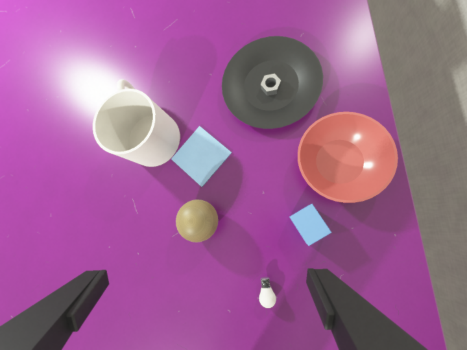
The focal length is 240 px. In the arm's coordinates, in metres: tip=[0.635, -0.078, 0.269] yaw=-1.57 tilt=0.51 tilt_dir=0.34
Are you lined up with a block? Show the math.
Block: pixel (310, 224)
Going straight down, the gripper lands at: (258, 233)
Gap right in the image ≈ 0.066 m
Gap up in the image ≈ 0.012 m
Image right, in the arm's axes = (cos(yaw), sin(yaw)) = (cos(-1.57), sin(-1.57)) = (0.001, -1.000)
Image up, in the arm's axes = (-sin(yaw), cos(yaw)) = (1.000, 0.001)
Move = gap right × image right + gap up × image up = 0.066 × (0.001, -1.000) + 0.012 × (1.000, 0.001) = (0.012, -0.066) m
Target = tip + move = (0.635, -0.078) + (0.012, -0.066) = (0.647, -0.144) m
Length of the move = √(0.012² + (-0.066)²) = 0.067 m
Lined up (within 0.02 m)? 0.067 ≥ 0.02, so no
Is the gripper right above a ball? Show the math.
Ball: pixel (196, 220)
Going straight down, the gripper lands at: (258, 233)
Gap right in the image ≈ -0.072 m
Gap up in the image ≈ 0.018 m
Image right, in the arm's axes = (cos(yaw), sin(yaw)) = (cos(-1.57), sin(-1.57)) = (0.001, -1.000)
Image up, in the arm's axes = (-sin(yaw), cos(yaw)) = (1.000, 0.001)
Move = gap right × image right + gap up × image up = -0.072 × (0.001, -1.000) + 0.018 × (1.000, 0.001) = (0.018, 0.072) m
Target = tip + move = (0.635, -0.078) + (0.018, 0.072) = (0.653, -0.006) m
Length of the move = √(0.018² + 0.072²) = 0.074 m
Lined up (within 0.02 m)? 0.074 ≥ 0.02, so no
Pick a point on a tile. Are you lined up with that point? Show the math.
Tile: pixel (201, 156)
Going straight down, the gripper lands at: (258, 233)
Gap right in the image ≈ -0.084 m
Gap up in the image ≈ 0.114 m
Image right, in the arm's axes = (cos(yaw), sin(yaw)) = (cos(-1.57), sin(-1.57)) = (0.001, -1.000)
Image up, in the arm's axes = (-sin(yaw), cos(yaw)) = (1.000, 0.001)
Move = gap right × image right + gap up × image up = -0.084 × (0.001, -1.000) + 0.114 × (1.000, 0.001) = (0.114, 0.084) m
Target = tip + move = (0.635, -0.078) + (0.114, 0.084) = (0.749, 0.006) m
Length of the move = √(0.114² + 0.084²) = 0.142 m
Lined up (within 0.02 m)? 0.142 ≥ 0.02, so no
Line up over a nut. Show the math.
Nut: pixel (269, 79)
Going straight down, the gripper lands at: (258, 233)
Gap right in the image ≈ 0.023 m
Gap up in the image ≈ 0.224 m
Image right, in the arm's axes = (cos(yaw), sin(yaw)) = (cos(-1.57), sin(-1.57)) = (0.001, -1.000)
Image up, in the arm's axes = (-sin(yaw), cos(yaw)) = (1.000, 0.001)
Move = gap right × image right + gap up × image up = 0.023 × (0.001, -1.000) + 0.224 × (1.000, 0.001) = (0.224, -0.023) m
Target = tip + move = (0.635, -0.078) + (0.224, -0.023) = (0.859, -0.101) m
Length of the move = √(0.224² + (-0.023)²) = 0.225 m
Lined up already (within 0.02 m)? 0.225 ≥ 0.02, so no
